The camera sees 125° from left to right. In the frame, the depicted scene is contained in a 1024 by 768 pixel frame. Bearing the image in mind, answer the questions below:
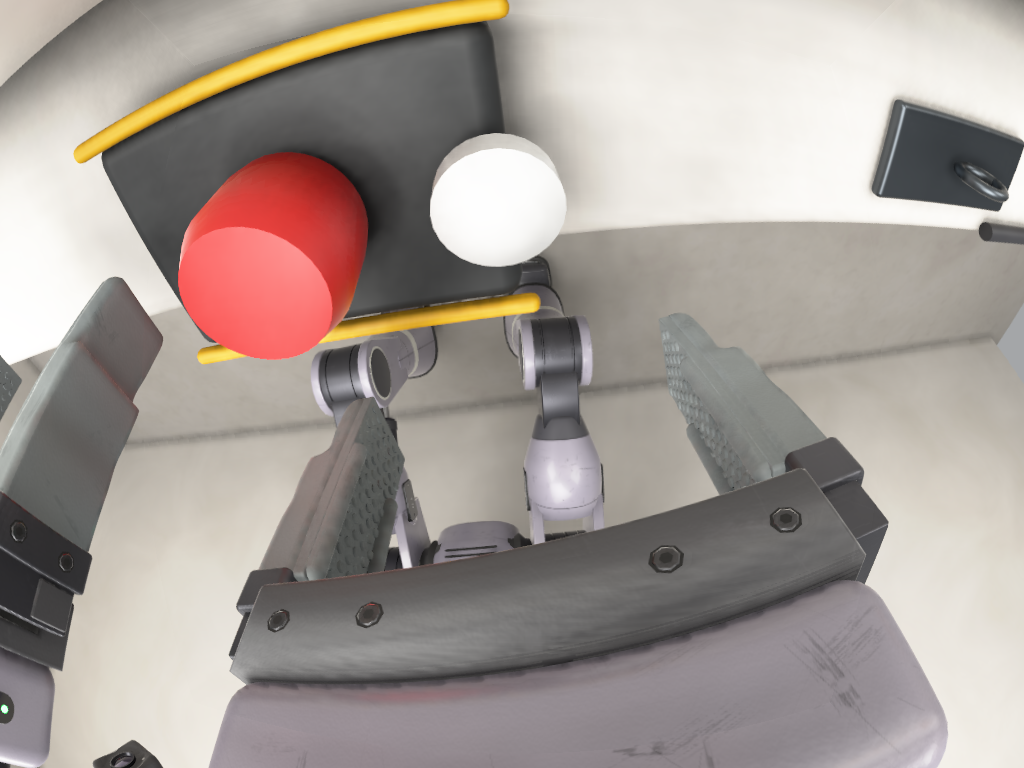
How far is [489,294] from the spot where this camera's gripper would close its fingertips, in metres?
0.04

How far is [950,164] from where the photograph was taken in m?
0.14

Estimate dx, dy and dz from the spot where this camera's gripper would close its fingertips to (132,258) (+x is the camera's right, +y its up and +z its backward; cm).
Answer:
(-18.3, 6.2, -1.2)

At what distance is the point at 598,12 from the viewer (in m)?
0.12

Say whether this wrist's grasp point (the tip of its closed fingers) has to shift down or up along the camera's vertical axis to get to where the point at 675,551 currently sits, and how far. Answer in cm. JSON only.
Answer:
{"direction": "down", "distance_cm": 1.9}

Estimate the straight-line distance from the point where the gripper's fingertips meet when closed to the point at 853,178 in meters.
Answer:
0.18

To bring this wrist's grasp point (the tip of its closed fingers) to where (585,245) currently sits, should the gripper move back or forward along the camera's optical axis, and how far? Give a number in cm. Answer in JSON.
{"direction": "forward", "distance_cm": 86.3}

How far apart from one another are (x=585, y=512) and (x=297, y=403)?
3.409 feet

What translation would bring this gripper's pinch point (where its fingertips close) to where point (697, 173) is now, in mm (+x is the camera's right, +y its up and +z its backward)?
(70, 87, -11)

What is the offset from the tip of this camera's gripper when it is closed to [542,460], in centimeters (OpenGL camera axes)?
(4.0, -10.7, -51.5)

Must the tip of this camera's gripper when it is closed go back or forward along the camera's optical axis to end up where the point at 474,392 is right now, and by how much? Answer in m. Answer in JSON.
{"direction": "forward", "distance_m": 1.223}

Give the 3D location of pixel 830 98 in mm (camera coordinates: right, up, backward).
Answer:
(128, 115, -134)

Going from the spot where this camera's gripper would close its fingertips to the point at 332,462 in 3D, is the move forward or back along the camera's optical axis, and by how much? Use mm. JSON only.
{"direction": "back", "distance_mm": 33}

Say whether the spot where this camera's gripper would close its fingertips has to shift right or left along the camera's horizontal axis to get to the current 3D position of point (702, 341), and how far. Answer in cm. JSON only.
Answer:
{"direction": "right", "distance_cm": 4.8}

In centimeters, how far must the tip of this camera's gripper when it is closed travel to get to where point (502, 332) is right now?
105.9

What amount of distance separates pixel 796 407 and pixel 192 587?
154.3 centimetres

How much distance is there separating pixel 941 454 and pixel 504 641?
5.716ft

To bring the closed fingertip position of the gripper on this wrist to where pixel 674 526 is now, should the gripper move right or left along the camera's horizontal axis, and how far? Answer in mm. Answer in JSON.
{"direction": "right", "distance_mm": 19}

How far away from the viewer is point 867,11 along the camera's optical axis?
10.2 centimetres

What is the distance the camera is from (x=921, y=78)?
118 millimetres
